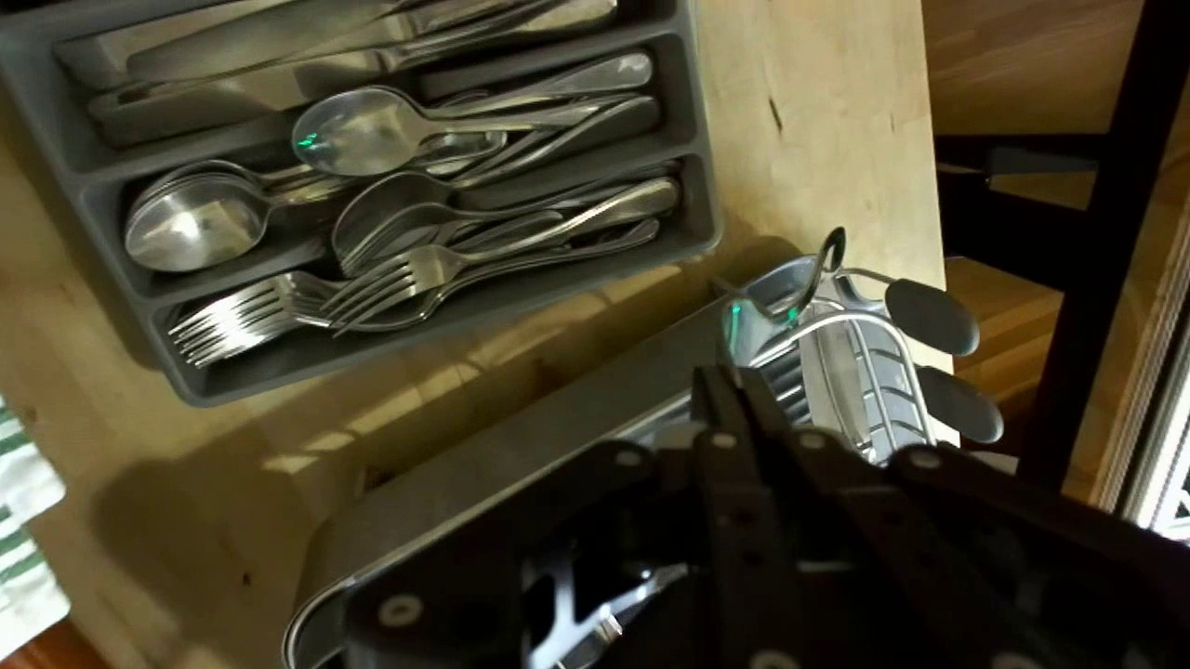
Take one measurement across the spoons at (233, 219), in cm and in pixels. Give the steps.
Real size ~ 3.9 cm
Edge pixels: (218, 174), (244, 251)
Apparent size = sqrt((244 - 218)**2 + (251 - 174)**2) = 81 px
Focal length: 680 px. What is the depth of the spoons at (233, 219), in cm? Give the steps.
Depth = focal length * real size / apparent size = 680 * 3.9 / 81 = 32.7 cm
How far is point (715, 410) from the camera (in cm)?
14.1
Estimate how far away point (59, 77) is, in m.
0.315
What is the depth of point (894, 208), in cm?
46.2
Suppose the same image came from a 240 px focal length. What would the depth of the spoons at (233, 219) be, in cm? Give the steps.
Depth = focal length * real size / apparent size = 240 * 3.9 / 81 = 11.6 cm
